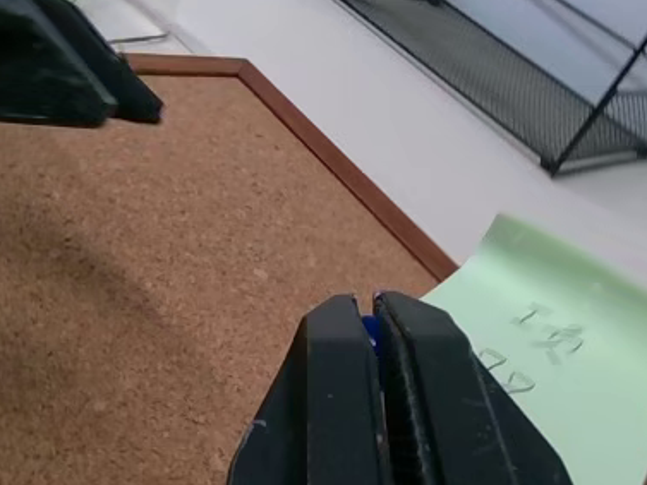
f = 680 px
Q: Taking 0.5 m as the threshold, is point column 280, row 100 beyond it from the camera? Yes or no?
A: No
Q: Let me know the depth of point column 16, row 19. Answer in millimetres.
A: 107 mm
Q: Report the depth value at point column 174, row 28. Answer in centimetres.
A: 40.6 cm
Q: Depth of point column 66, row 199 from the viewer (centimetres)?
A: 23.5 cm
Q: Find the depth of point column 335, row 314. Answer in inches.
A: 3.4 in
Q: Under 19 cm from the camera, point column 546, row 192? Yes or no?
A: No
